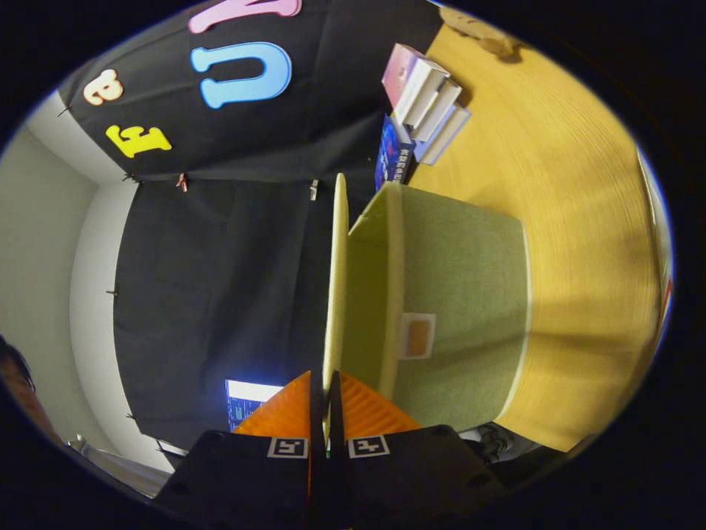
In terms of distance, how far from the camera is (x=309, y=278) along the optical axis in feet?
3.472

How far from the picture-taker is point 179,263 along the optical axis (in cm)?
100.7

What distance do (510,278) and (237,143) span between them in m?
1.154

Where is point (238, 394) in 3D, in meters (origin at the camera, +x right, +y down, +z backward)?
(-0.463, 0.623, -0.787)

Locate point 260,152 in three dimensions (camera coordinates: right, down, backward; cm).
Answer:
(-42.0, -62.3, -97.1)

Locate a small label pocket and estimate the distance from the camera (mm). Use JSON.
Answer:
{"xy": [418, 335], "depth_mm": 179}

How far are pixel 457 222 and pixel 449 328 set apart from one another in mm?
109

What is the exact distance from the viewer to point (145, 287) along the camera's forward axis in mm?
951

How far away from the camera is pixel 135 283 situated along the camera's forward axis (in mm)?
945

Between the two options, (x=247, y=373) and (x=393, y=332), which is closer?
(x=393, y=332)

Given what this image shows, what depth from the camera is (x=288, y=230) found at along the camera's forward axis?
1089 millimetres

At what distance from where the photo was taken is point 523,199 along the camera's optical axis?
231 mm

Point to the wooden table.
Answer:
(584, 221)

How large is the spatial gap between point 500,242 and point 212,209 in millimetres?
1260

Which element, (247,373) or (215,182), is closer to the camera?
(247,373)

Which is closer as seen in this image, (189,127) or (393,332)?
(393,332)

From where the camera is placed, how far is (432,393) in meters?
0.176

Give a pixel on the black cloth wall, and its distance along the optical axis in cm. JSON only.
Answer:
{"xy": [218, 294], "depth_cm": 100.5}

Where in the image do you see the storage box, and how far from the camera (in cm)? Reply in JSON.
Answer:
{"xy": [459, 310], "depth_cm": 19.2}

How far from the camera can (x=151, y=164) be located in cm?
88.6

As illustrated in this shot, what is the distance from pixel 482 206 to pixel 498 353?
23.5cm
